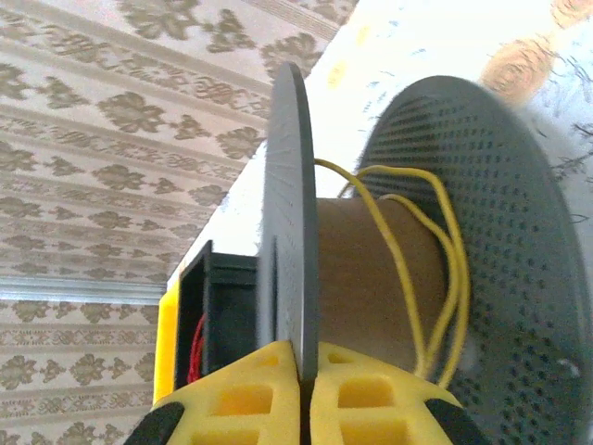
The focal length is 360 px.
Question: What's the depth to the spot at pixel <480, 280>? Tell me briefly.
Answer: 12.7 cm from the camera.

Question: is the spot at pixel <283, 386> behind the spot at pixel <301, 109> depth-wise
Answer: no

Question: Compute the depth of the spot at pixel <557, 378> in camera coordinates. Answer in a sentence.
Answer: It's roughly 10.0 cm from the lens.

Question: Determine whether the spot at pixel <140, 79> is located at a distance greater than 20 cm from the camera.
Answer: yes

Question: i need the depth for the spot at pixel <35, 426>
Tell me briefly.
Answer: Depth: 74.7 cm.

